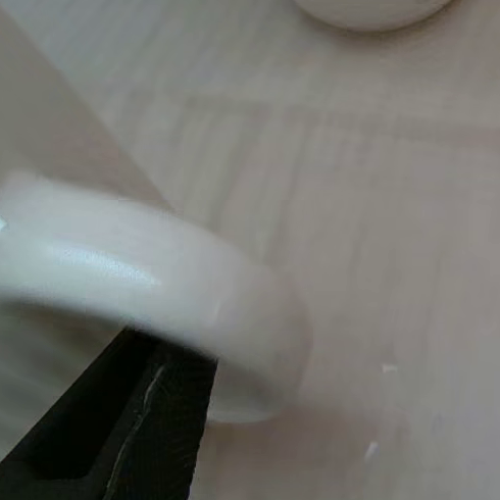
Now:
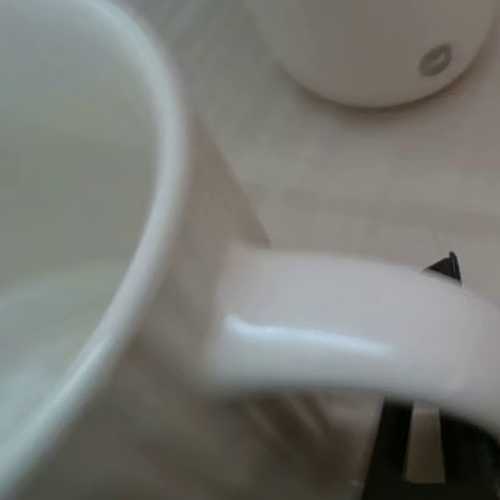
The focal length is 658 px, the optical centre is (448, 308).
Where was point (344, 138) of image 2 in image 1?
[342, 59]
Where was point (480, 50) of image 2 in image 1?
out of view
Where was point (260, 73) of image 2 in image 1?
[264, 1]
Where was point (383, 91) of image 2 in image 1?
[378, 12]
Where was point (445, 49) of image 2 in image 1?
out of view
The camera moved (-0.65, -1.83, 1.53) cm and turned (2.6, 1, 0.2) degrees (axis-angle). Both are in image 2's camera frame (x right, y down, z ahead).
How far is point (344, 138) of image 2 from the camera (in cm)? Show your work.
In image 1: (342, 59)
Lens distortion: small
Without the rotation = (342, 59) rotated by (-2.6, -1, -0.2) degrees = (331, 92)
Disparity in y = 92 - 138 = -46 px
Pixels from centre = 92 - 308 = -216 px
Depth = (focal length · move down - pixels from centre · move ahead) / disparity = (658 · (-1.83) - (-216) · 1.53) / (-46) = (-1204.14 - (-330.48)) / (-46) = -873.66 / (-46) = 19.0 cm
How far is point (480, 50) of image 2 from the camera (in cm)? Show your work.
In image 1: out of view, so can't triangulate
Depth ≈ 20.0 cm
